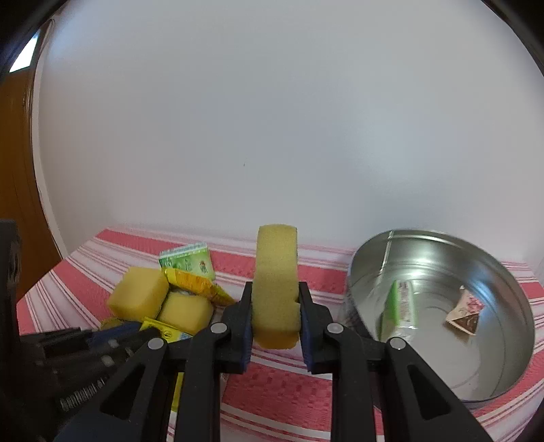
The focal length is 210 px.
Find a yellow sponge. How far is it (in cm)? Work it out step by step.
Position in the image: (277, 286)
Opposite edges: (251, 286), (299, 286)
Apparent size = 299 - 251 = 48 px
Physical size ~ 2.4 cm
Depth = focal length * physical size / apparent size = 210 * 2.4 / 48 = 10.5 cm
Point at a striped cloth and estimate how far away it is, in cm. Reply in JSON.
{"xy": [272, 384], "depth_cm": 14.4}
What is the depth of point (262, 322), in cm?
9.1
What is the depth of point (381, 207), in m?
0.304
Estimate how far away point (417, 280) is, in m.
0.239
